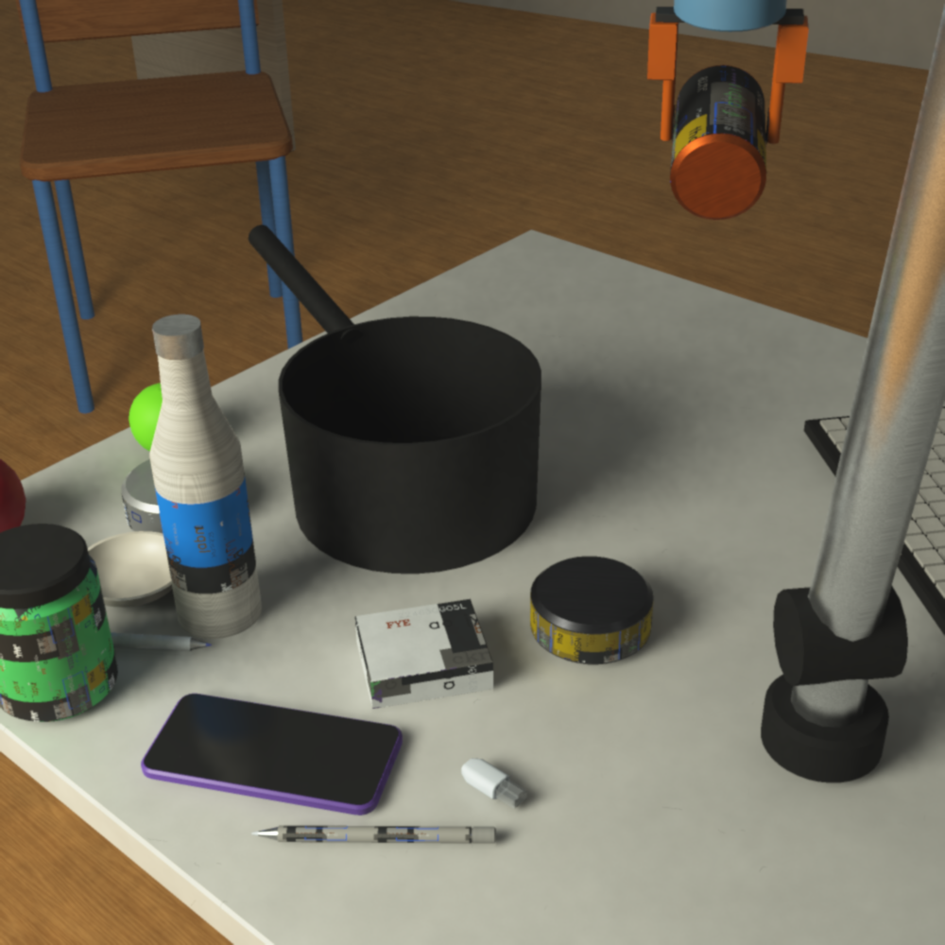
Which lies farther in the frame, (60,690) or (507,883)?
(60,690)

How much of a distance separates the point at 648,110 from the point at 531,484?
9.552 ft

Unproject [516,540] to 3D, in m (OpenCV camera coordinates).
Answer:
(0.034, 0.052, 1.058)

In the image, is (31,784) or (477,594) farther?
(31,784)

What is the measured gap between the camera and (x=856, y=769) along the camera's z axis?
32.77 inches

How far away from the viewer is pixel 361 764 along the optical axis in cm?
85.0

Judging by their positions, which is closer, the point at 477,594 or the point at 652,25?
the point at 652,25

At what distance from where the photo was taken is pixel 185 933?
4.907 feet

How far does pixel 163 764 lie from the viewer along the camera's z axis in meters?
0.852

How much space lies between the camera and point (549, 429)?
119.4 centimetres

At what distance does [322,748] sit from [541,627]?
174mm

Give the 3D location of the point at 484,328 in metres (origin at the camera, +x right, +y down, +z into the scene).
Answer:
(0.010, -0.116, 1.108)

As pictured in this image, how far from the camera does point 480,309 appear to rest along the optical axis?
1391 millimetres

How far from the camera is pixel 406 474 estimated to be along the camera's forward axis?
97.3 centimetres

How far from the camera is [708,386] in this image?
4.104ft

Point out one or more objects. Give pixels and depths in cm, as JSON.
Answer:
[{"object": "plug", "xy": [492, 782], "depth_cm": 82.9}, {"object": "pen", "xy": [380, 833], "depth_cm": 80.2}]

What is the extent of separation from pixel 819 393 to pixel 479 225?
6.422 feet

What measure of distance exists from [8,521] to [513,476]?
1.245ft
